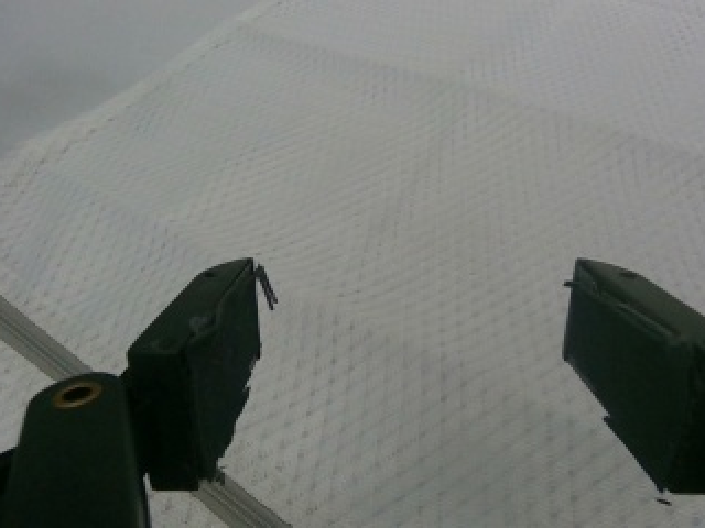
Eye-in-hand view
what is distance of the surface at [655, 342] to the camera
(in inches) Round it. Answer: 3 in.
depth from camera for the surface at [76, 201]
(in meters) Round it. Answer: 0.25 m.
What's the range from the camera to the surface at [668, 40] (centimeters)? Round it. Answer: 30 cm.
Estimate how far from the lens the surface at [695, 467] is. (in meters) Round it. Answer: 0.07 m.
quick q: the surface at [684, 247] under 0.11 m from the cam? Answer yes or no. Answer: No.
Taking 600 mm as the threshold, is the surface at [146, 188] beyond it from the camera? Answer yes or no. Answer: No.
